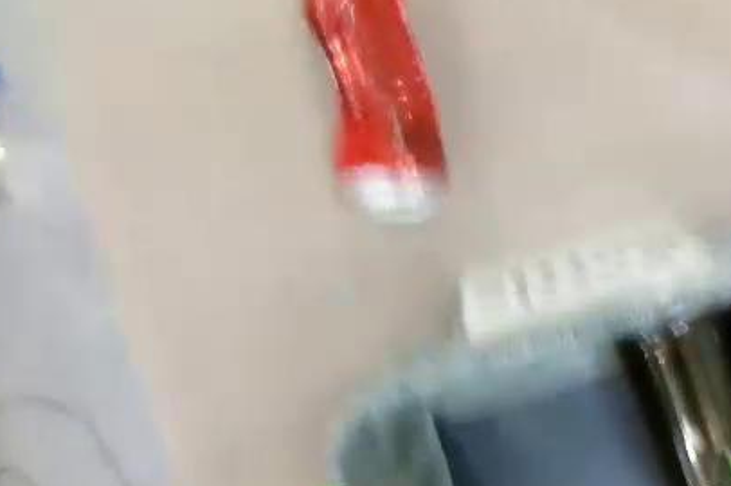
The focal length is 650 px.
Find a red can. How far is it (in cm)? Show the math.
Pixel: (373, 81)
Opposite edges: (336, 91), (426, 73)
Size in the image = √((426 − 336)² + (91 − 73)²) = 92 px
True size ≈ 4.7 cm
Depth = focal length × true size ÷ size in the image = 650 × 4.7 ÷ 92 = 33.2 cm
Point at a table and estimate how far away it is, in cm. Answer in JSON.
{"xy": [665, 18], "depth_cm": 32.7}
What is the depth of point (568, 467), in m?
0.344
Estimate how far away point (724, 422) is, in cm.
31.0
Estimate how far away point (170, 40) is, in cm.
36.1
